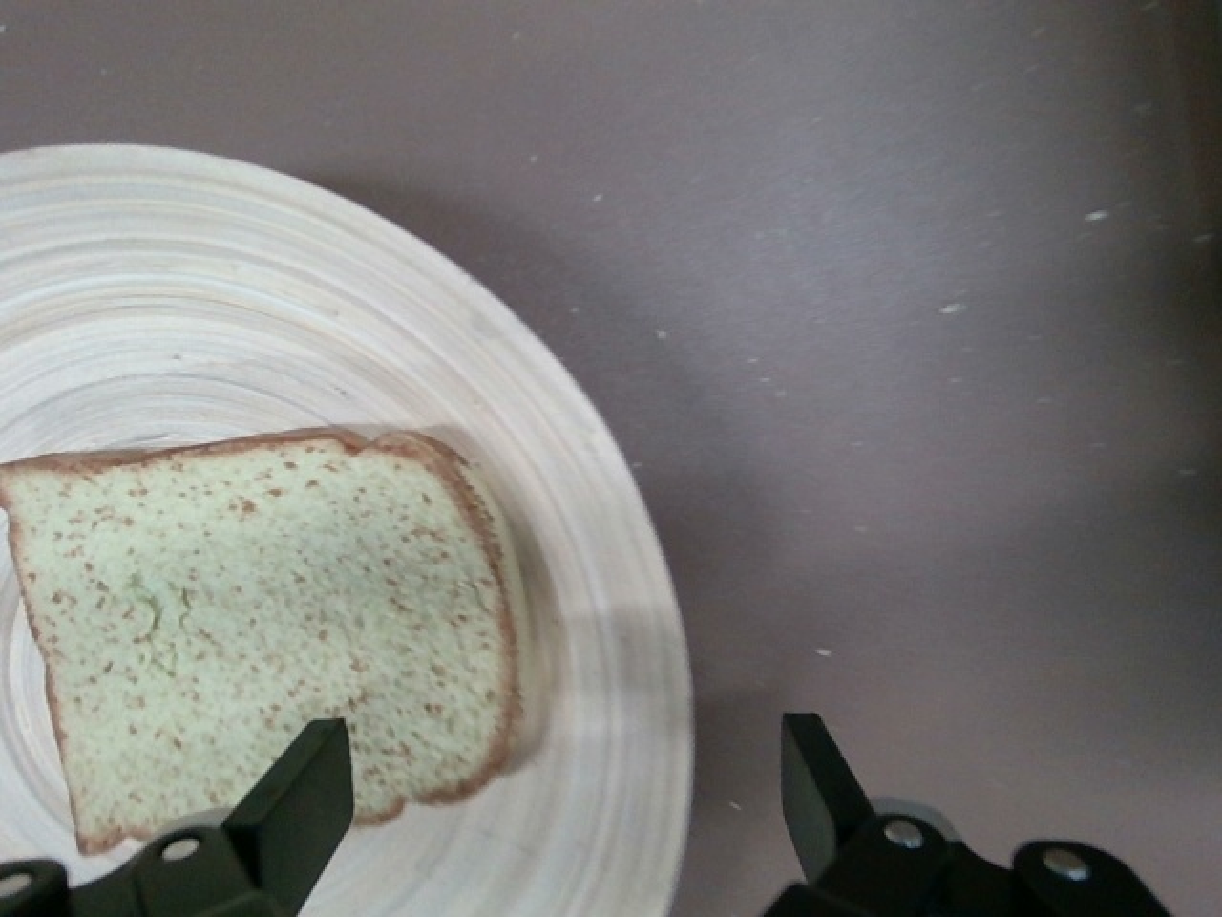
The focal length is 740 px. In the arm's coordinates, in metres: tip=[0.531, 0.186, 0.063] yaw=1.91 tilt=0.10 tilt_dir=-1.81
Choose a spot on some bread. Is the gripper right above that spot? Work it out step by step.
Bread: at (251, 610)
Where the gripper would land: (581, 687)
Gap right in the picture: about -0.090 m
Gap up in the picture: about 0.018 m
Picture right, in the arm's axes = (cos(yaw), sin(yaw)) = (cos(1.91), sin(1.91)) = (-0.333, 0.943)
Picture up, in the arm's axes = (-sin(yaw), cos(yaw)) = (-0.943, -0.333)
Move = gap right * picture right + gap up * picture up = -0.090 * (-0.333, 0.943) + 0.018 * (-0.943, -0.333) = (0.013, -0.091) m
Goal = tip + move = (0.531, 0.186) + (0.013, -0.091) = (0.544, 0.095) m
Length of the move = sqrt(0.013^2 + (-0.091)^2) = 0.092 m
Lined up (within 0.02 m)? 0.092 >= 0.02, so no
